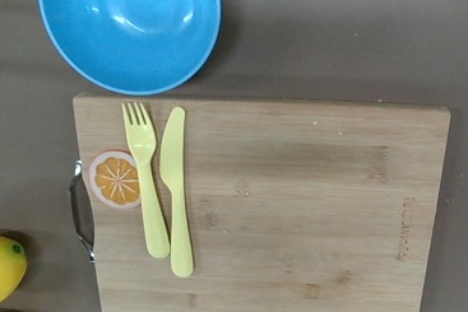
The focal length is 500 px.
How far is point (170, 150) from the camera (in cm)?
44.1
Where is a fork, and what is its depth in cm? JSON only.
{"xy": [142, 139], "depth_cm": 43.5}
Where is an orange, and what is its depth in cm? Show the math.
Position in the image: (114, 171)
Endpoints: (88, 179), (137, 179)
Size in the image = 137 − 88 = 49 px
Real size ≈ 4.6 cm
Depth = focal length × real size ÷ size in the image = 500 × 4.6 ÷ 49 = 46.9 cm
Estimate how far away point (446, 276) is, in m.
0.499
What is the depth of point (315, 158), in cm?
44.1
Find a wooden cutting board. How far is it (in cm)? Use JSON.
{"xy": [311, 198], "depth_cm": 45.5}
